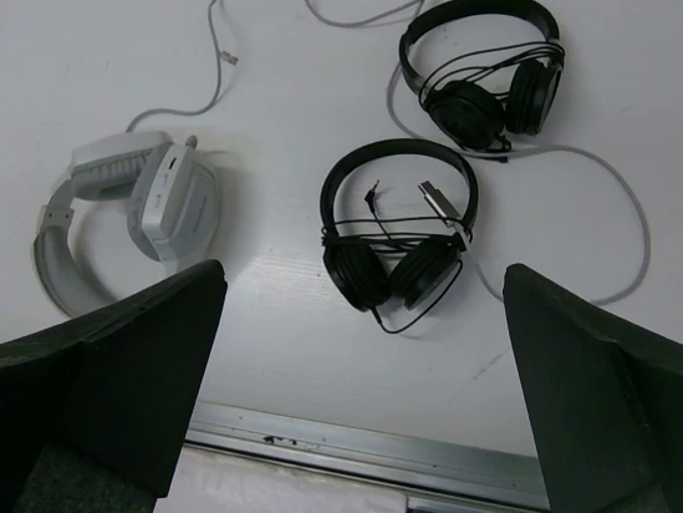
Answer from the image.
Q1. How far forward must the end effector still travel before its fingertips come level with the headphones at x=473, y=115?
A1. ~10.4in

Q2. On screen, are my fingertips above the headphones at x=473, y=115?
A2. No

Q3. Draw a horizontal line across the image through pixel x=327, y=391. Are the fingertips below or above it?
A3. Above

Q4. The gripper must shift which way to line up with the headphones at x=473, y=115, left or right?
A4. Right

